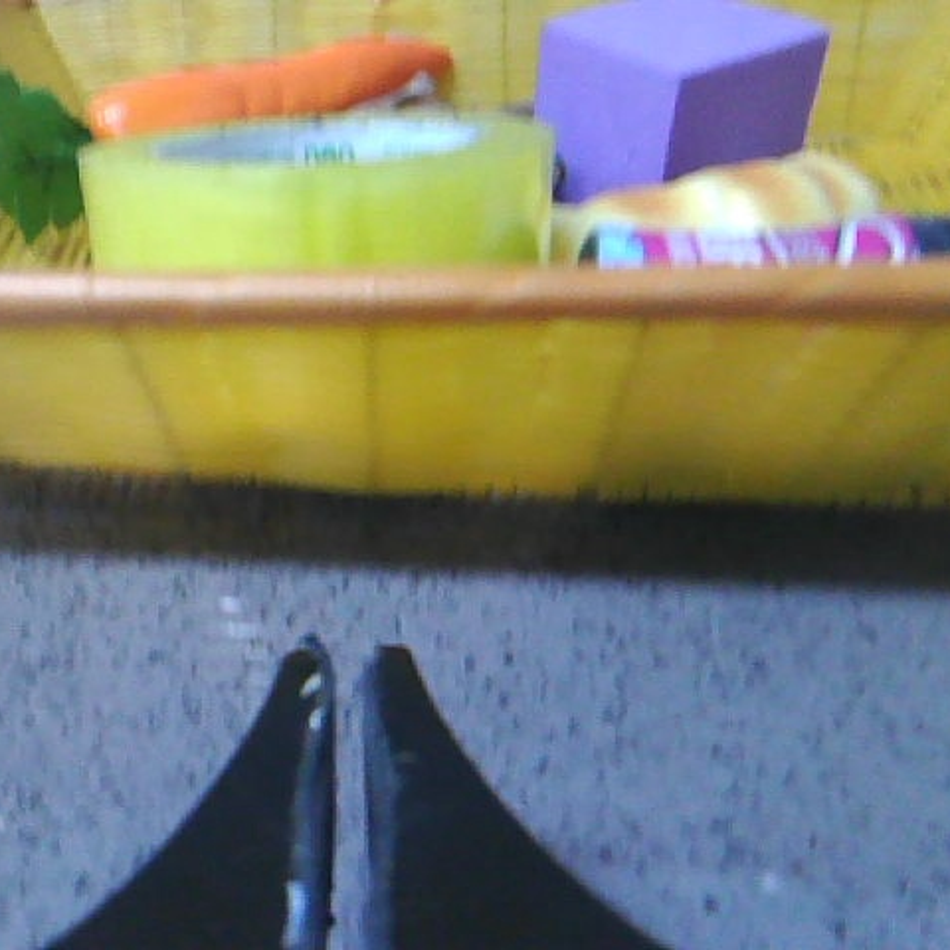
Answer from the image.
> which way does the carrot near <347, 74> need to move to get to the purple block near <658, 90>? left or right?
A. right
B. left
A. right
> Right or left — which way should the gripper go to line up with the yellow tape roll near <430, 189>?
A. right
B. left
A. right
> Against the yellow tape roll near <430, 189> as a reference, what is the depth of the carrot near <347, 74> relative to the camera? Choose farther or closer.
A. farther
B. closer
A. farther
> Does moving the gripper forward 3.5 inches result in the fingertips passing the purple block near <658, 90>?
A. Yes
B. No
B. No
